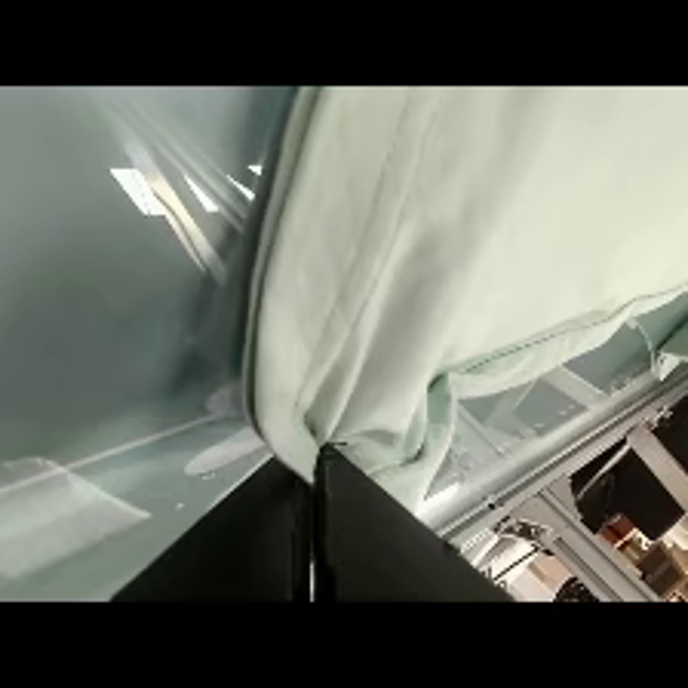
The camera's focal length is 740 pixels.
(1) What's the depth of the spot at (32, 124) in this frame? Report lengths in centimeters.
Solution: 8.8 centimeters
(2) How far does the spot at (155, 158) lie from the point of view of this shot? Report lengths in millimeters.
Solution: 104 millimeters
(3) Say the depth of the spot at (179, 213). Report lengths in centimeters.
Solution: 11.4 centimeters
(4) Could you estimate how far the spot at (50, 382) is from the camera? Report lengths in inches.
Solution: 4.8 inches
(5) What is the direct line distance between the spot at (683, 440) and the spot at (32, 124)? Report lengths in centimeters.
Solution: 67.7 centimeters
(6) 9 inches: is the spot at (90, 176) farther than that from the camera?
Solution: no
